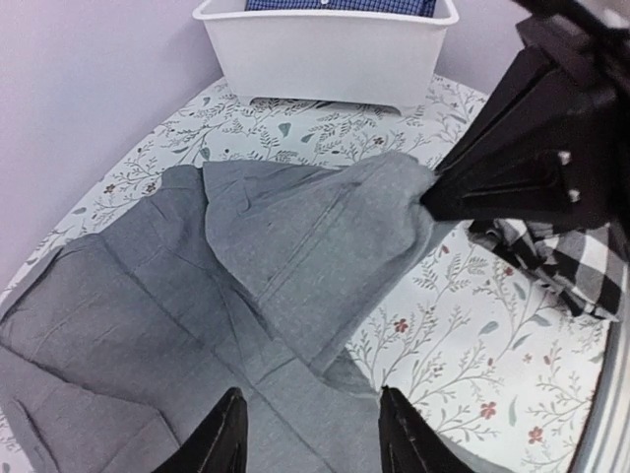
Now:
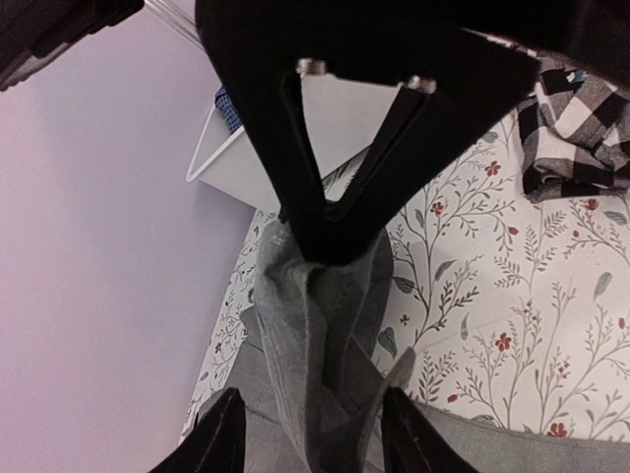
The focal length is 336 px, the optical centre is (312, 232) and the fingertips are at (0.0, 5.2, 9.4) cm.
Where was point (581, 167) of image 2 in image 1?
[521, 243]
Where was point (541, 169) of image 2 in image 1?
[496, 225]
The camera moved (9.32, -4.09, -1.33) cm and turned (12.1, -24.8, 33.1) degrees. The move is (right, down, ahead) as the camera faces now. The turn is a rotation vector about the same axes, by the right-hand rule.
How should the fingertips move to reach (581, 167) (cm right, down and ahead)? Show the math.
In image 1: (521, 243)
Lens distortion: too large to triangulate
Estimated depth ~ 20.9 cm
Right of the camera ~ 21.9 cm
Down from the camera ~ -5.3 cm
Offset = (right, down, depth) - fingertips = (21.9, -5.3, 20.9) - (0.0, 5.2, 9.4) = (21.9, -10.5, 11.5) cm
Between the fingers? no
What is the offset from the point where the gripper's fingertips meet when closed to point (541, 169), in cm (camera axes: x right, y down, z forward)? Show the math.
In image 1: (496, 225)
Lens distortion: too large to triangulate
Estimated depth ~ 23.2 cm
Right of the camera ~ 19.2 cm
Down from the camera ~ -5.2 cm
Offset = (right, down, depth) - fingertips = (19.2, -5.2, 23.2) - (0.0, 5.2, 9.4) = (19.2, -10.4, 13.8) cm
Between the fingers? no
